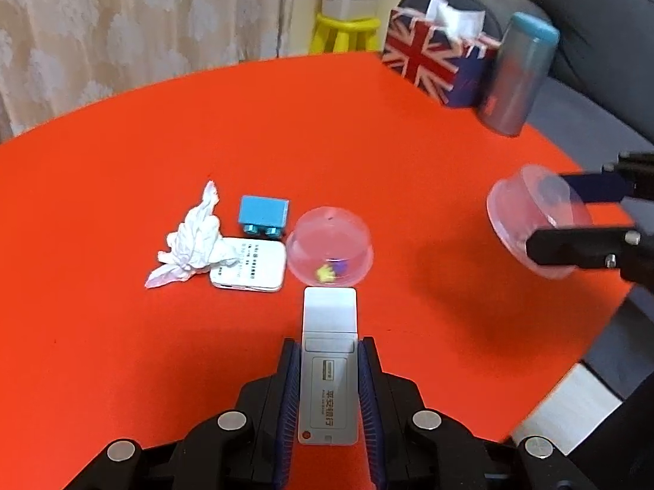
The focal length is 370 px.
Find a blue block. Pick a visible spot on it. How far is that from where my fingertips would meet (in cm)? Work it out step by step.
Where the fingertips would meet: at (328, 356), depth ≈ 13.1 cm
Blue block: at (266, 215), depth ≈ 23.8 cm
Ahead = object depth - fingertip depth = 23.8 - 13.1 = 10.7 cm
Right of the fingertips ≈ -4.1 cm
Down from the fingertips ≈ -6.6 cm
Total distance = √(ahead² + right² + down²) = √(10.7² + (-4.1)² + (-6.6)²) = 13.2 cm
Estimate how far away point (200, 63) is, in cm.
110.1
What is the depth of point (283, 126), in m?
0.361
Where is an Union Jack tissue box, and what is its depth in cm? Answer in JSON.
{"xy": [451, 70], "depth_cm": 40.0}
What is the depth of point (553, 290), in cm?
26.2
